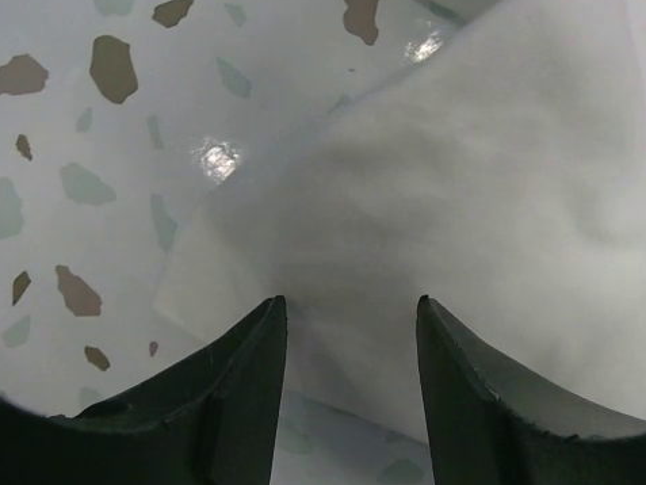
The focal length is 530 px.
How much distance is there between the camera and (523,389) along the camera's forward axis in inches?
3.24

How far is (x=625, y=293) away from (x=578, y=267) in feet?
0.05

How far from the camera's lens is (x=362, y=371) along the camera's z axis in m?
0.16

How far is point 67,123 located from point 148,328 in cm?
7.1

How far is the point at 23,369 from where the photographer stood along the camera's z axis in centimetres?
18.8

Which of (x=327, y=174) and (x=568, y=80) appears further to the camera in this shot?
(x=327, y=174)

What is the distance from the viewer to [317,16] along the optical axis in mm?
154

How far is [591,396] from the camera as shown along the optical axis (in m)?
0.14

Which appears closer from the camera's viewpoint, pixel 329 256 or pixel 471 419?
pixel 471 419

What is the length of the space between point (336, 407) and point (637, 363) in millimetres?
87

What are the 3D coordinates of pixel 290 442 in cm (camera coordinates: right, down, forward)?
(-1.0, 6.3, 16.8)

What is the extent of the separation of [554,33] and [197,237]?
0.378ft

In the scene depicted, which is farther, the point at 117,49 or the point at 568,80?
the point at 117,49

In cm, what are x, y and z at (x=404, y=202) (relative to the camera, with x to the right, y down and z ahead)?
(2.3, -1.1, 14.8)

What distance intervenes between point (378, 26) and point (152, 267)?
10.1 centimetres

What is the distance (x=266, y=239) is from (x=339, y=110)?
1.71 inches

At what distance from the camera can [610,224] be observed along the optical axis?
0.14m

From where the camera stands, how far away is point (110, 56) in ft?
0.56

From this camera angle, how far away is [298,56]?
156 mm

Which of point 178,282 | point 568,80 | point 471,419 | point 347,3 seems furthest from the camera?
point 178,282

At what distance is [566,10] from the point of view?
0.12 meters

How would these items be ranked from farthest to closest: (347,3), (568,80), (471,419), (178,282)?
(178,282) → (347,3) → (568,80) → (471,419)

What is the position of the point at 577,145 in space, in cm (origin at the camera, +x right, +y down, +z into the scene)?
(6.5, -2.5, 13.3)
